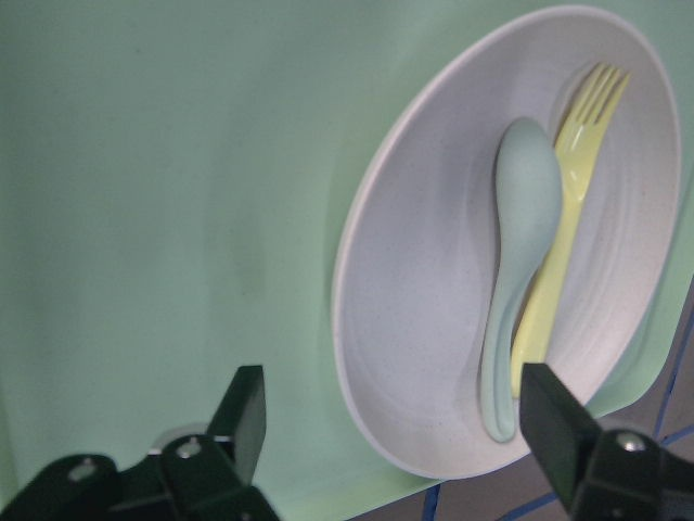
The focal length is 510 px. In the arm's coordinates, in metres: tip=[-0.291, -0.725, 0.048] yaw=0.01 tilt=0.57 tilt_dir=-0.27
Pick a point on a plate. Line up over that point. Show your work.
Plate: pixel (418, 255)
Where the gripper would land: (322, 321)
Error right in the picture: about 0.041 m
Error up in the picture: about 0.021 m
Picture right, in the arm's axes = (cos(yaw), sin(yaw)) = (cos(0.01), sin(0.01)) = (1.000, 0.010)
Picture up, in the arm's axes = (-sin(yaw), cos(yaw)) = (-0.010, 1.000)
Move = error right * picture right + error up * picture up = 0.041 * (1.000, 0.010) + 0.021 * (-0.010, 1.000) = (0.041, 0.021) m
Target = tip + move = (-0.291, -0.725) + (0.041, 0.021) = (-0.250, -0.704) m
Length of the move = sqrt(0.041^2 + 0.021^2) = 0.046 m
Already lined up (within 0.02 m)? 0.046 >= 0.02, so no
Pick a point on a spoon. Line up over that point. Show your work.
Spoon: pixel (528, 178)
Where the gripper would land: (322, 321)
Error right in the picture: about 0.086 m
Error up in the picture: about 0.049 m
Picture right, in the arm's axes = (cos(yaw), sin(yaw)) = (cos(0.01), sin(0.01)) = (1.000, 0.010)
Picture up, in the arm's axes = (-sin(yaw), cos(yaw)) = (-0.010, 1.000)
Move = error right * picture right + error up * picture up = 0.086 * (1.000, 0.010) + 0.049 * (-0.010, 1.000) = (0.086, 0.050) m
Target = tip + move = (-0.291, -0.725) + (0.086, 0.050) = (-0.205, -0.675) m
Length of the move = sqrt(0.086^2 + 0.050^2) = 0.099 m
Already lined up (within 0.02 m)? 0.099 >= 0.02, so no
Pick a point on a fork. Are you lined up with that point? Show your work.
Fork: pixel (579, 140)
Where the gripper would land: (322, 321)
Error right in the picture: about 0.127 m
Error up in the picture: about 0.061 m
Picture right, in the arm's axes = (cos(yaw), sin(yaw)) = (cos(0.01), sin(0.01)) = (1.000, 0.010)
Picture up, in the arm's axes = (-sin(yaw), cos(yaw)) = (-0.010, 1.000)
Move = error right * picture right + error up * picture up = 0.127 * (1.000, 0.010) + 0.061 * (-0.010, 1.000) = (0.126, 0.062) m
Target = tip + move = (-0.291, -0.725) + (0.126, 0.062) = (-0.165, -0.663) m
Length of the move = sqrt(0.126^2 + 0.062^2) = 0.140 m
Lined up (within 0.02 m)? 0.140 >= 0.02, so no
